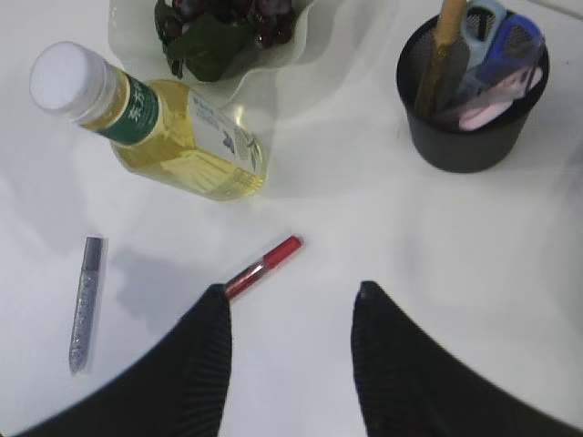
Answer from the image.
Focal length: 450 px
I want to know the distance between the gripper fingertips and the bottle at pixel (155, 127). (in millimetres) No need to be exact. Tell me briefly.
Answer: Distance is 189 millimetres.
